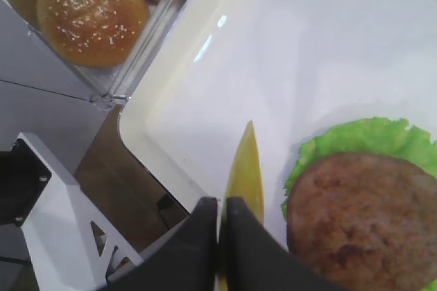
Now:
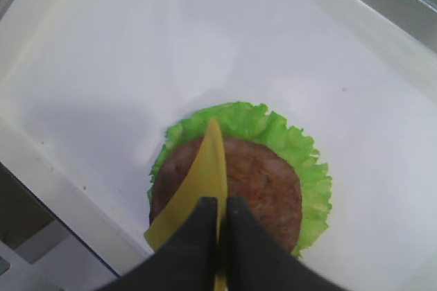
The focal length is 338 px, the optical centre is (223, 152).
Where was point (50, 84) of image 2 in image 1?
[191, 108]
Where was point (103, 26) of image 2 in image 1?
[237, 56]
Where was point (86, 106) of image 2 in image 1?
[221, 126]
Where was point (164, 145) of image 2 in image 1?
[298, 161]
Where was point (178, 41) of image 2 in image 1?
[308, 63]
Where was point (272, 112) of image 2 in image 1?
[414, 127]
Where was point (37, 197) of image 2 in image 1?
[182, 206]
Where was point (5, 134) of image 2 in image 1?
[155, 152]
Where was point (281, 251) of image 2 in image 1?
on the gripper
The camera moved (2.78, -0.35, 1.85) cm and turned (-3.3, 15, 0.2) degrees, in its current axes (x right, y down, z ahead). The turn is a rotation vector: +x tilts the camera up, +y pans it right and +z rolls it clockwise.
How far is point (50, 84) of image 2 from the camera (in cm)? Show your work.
In image 1: (191, 108)
Lens distortion: small
With the camera's turn undone = (191, 108) rotated by (3.3, -15, -0.2) degrees = (96, 85)
Parallax in x = 96 − 50 = 46 px
Pixels from centre = 96 − 223 = -127 px
Depth = (focal length × move right − pixels from centre × move ahead) / parallax = (338 × 2.78 − (-127) × 1.85) / 46 = (939.64 − (-234.95)) / 46 = 1174.59 / 46 = 25.5 cm
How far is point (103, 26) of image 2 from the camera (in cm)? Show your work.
In image 1: (237, 56)
Lens distortion: small
With the camera's turn undone = (237, 56) rotated by (3.3, -15, -0.2) degrees = (146, 32)
Parallax in x = 146 − 103 = 43 px
Pixels from centre = 146 − 223 = -77 px
Depth = (focal length × move right − pixels from centre × move ahead) / parallax = (338 × 2.78 − (-77) × 1.85) / 43 = (939.64 − (-142.45)) / 43 = 1082.09 / 43 = 25.2 cm
